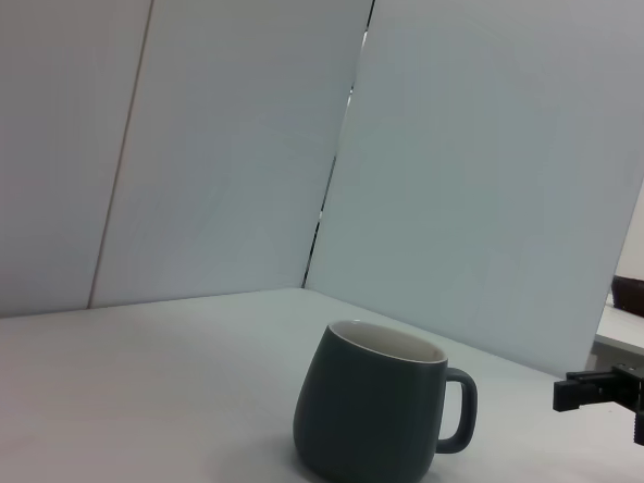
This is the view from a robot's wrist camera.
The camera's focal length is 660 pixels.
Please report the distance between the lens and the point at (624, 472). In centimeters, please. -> 54.3 cm.
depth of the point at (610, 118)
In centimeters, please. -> 76.6 cm.
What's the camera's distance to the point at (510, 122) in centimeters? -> 81.8 cm.
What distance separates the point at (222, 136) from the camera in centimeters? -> 70.7 cm.
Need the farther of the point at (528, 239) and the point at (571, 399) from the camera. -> The point at (528, 239).
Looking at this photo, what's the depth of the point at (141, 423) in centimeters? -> 42.7 cm.
